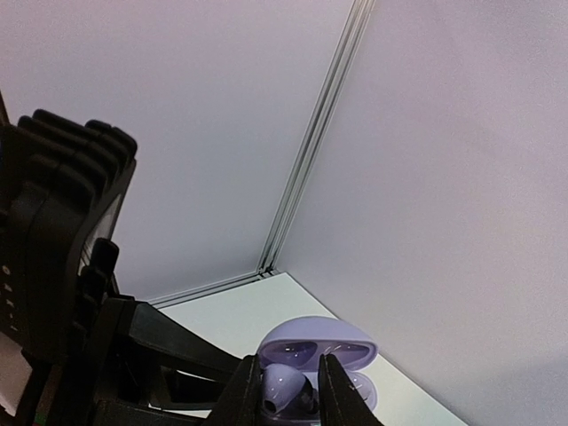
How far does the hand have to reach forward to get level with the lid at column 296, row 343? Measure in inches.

0.5in.

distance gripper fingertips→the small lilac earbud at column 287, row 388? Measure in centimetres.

0.8cm.

